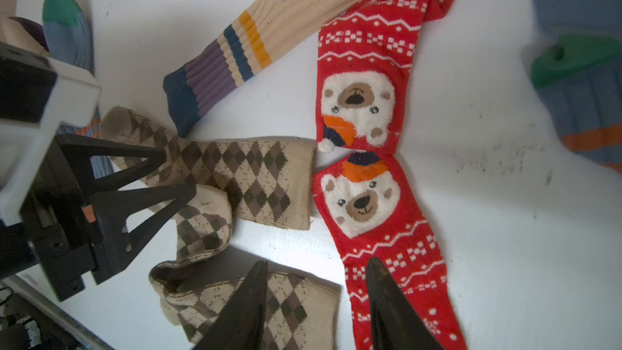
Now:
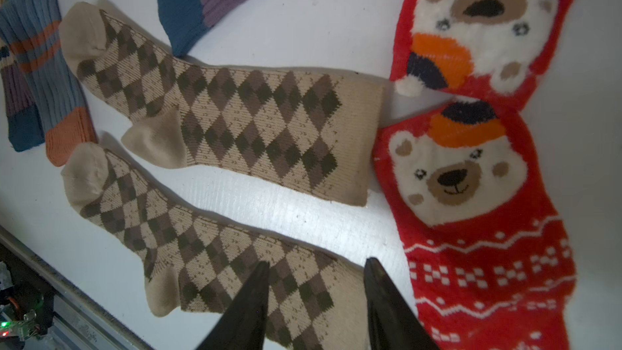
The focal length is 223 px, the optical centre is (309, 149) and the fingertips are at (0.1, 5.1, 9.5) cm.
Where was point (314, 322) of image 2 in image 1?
[295, 334]
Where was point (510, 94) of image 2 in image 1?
[381, 145]
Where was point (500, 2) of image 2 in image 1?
[361, 96]
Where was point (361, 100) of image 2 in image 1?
[299, 157]
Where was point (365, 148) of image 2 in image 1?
[305, 189]
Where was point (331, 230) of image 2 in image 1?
[294, 252]
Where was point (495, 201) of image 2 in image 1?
[386, 215]
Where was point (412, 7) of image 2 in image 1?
[320, 100]
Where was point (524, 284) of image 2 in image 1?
[406, 270]
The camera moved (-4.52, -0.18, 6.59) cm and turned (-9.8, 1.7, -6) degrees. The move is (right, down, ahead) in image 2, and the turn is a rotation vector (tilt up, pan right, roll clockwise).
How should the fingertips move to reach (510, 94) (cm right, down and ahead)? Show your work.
Same point in image 1: (381, 145)
Lens distortion: small
With the camera's turn undone = (381, 145) rotated by (9.8, -1.7, 6) degrees = (377, 114)
Disparity in x = 377 - 510 = -133 px
Pixels from centre = 377 - 309 = 68 px
Depth = (focal length * move right - pixels from centre * move ahead) / disparity = (223 * (-4.52) - 68 * 6.59) / (-133) = (-1007.96 - 448.12) / (-133) = -1456.08 / (-133) = 10.9 cm
Right of the camera ~ 9.8 cm
Down from the camera ~ -2.5 cm
From the fingertips = (right, down, depth) - fingertips = (9.8, -2.5, 10.9) - (0.1, 5.1, 9.5) = (9.7, -7.6, 1.4) cm
Between the fingers? no
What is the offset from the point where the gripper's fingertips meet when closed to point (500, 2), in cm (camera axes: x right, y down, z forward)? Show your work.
Same point in image 1: (361, 96)
Lens distortion: small
With the camera's turn undone = (361, 96) rotated by (9.8, -1.7, 6) degrees = (364, 60)
Disparity in x = 364 - 500 = -136 px
Pixels from centre = 364 - 309 = 55 px
Depth = (focal length * move right - pixels from centre * move ahead) / disparity = (223 * (-4.52) - 55 * 6.59) / (-136) = (-1007.96 - 362.45) / (-136) = -1370.41 / (-136) = 10.1 cm
Right of the camera ~ 8.7 cm
Down from the camera ~ -6.2 cm
From the fingertips = (right, down, depth) - fingertips = (8.7, -6.2, 10.1) - (0.1, 5.1, 9.5) = (8.6, -11.3, 0.6) cm
Between the fingers? no
